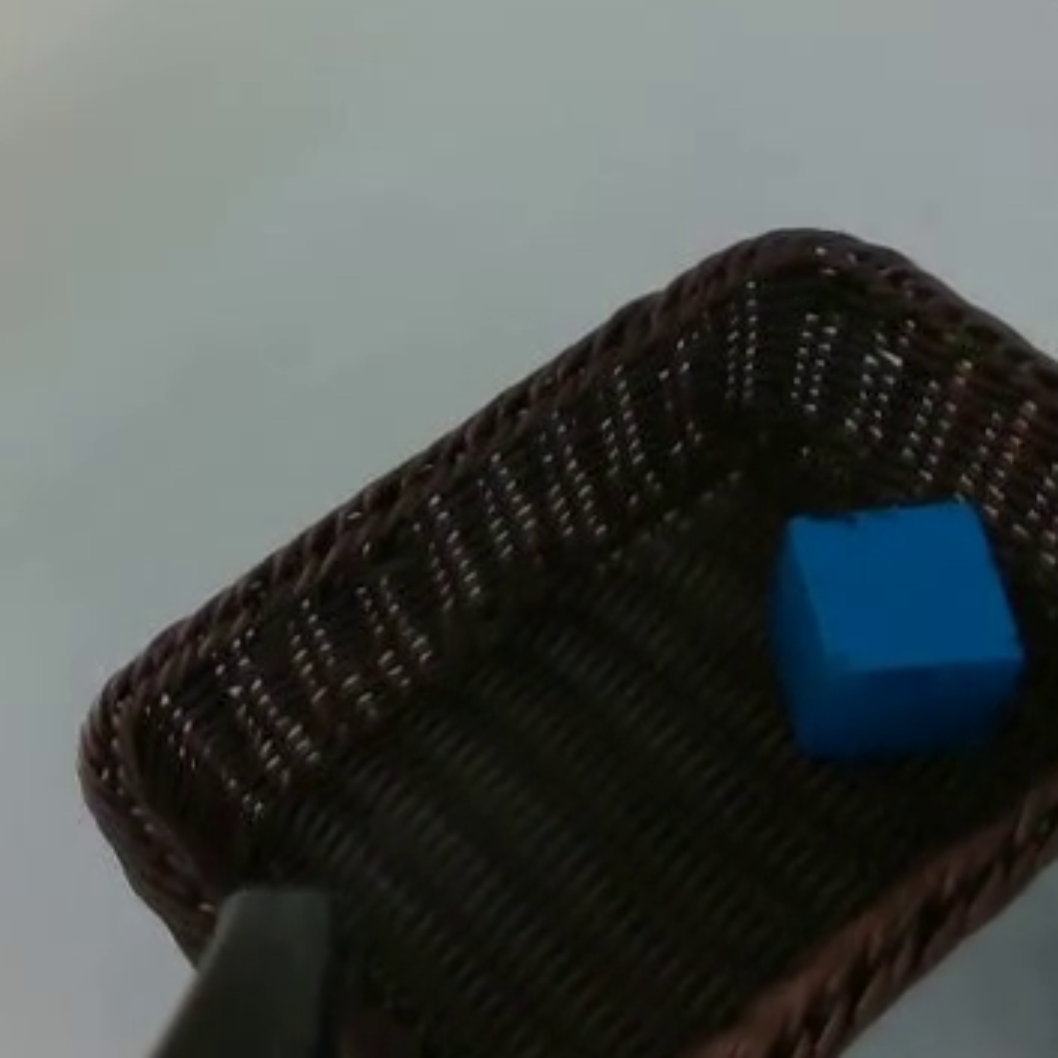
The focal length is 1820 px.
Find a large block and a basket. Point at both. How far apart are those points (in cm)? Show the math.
Large block: pixel (891, 627), depth ≈ 47.8 cm
Basket: pixel (346, 552), depth ≈ 50.8 cm
Gap across the image ≈ 14.3 cm
Depth gap = 50.8 - 47.8 = 3.0 cm
Straight-line distance = √(gap across the image² + depth gap²) = √(14.3² + 3.0²) = 14.6 cm
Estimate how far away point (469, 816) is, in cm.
51.8
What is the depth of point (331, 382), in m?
0.637
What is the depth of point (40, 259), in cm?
68.6
